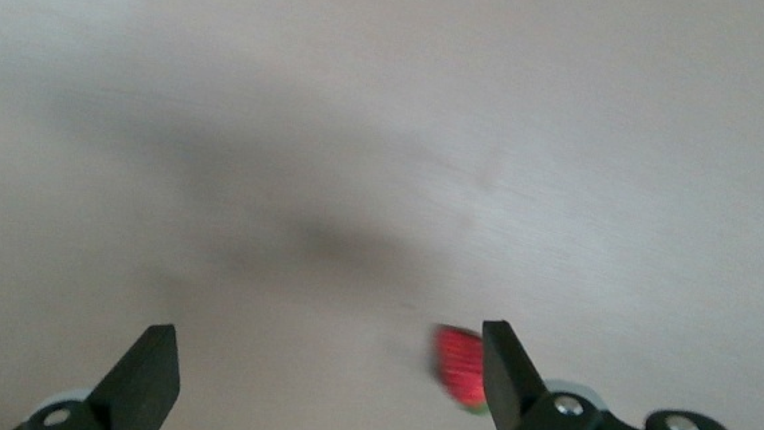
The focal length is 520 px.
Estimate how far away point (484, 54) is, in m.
0.254
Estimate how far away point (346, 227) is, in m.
0.254
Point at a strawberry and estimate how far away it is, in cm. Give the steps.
Position in the image: (461, 367)
Opposite edges: (457, 328), (459, 403)
Size in pixels = sqrt((459 - 457)**2 + (403 - 328)**2) = 75 px
Real size ~ 3.3 cm
Depth = focal length * real size / size in pixels = 520 * 3.3 / 75 = 22.9 cm
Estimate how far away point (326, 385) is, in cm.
25.1
